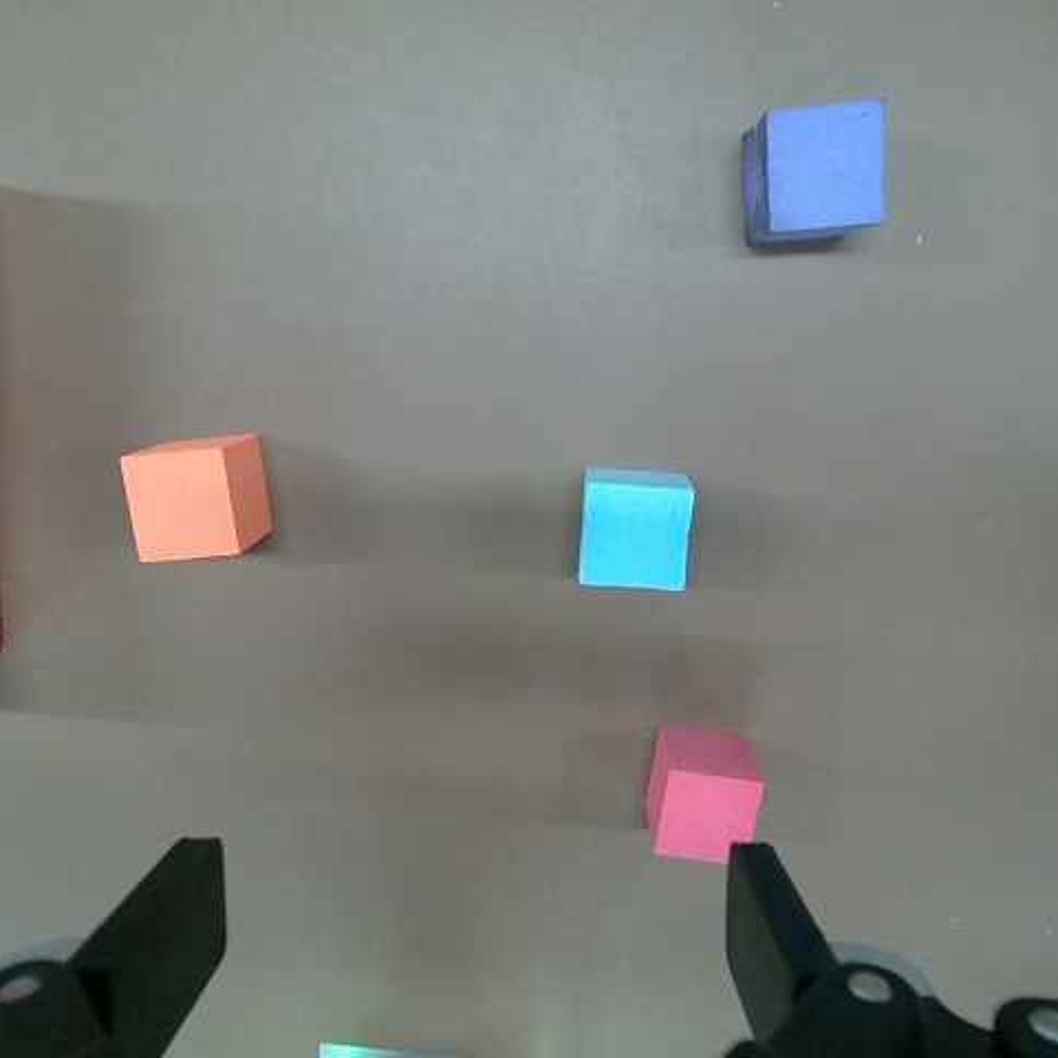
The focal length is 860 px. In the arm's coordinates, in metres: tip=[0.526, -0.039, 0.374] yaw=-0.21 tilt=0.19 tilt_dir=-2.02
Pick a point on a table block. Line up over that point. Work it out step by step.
Table block: pixel (706, 776)
Where the gripper would land: (543, 475)
Offset right in the image ≈ 0.098 m
Offset up in the image ≈ -0.173 m
Image right, in the arm's axes = (cos(yaw), sin(yaw)) = (cos(-0.21), sin(-0.21)) = (0.978, -0.208)
Image up, in the arm's axes = (-sin(yaw), cos(yaw)) = (0.208, 0.978)
Move = offset right * image right + offset up * image up = 0.098 * (0.978, -0.208) + (-0.173) * (0.208, 0.978) = (0.060, -0.190) m
New position = tip + move = (0.526, -0.039) + (0.060, -0.190) = (0.586, -0.229) m
Distance to move = sqrt(0.060^2 + (-0.190)^2) = 0.199 m
Lined up before the move (within 0.02 m)? 0.199 >= 0.02, so no
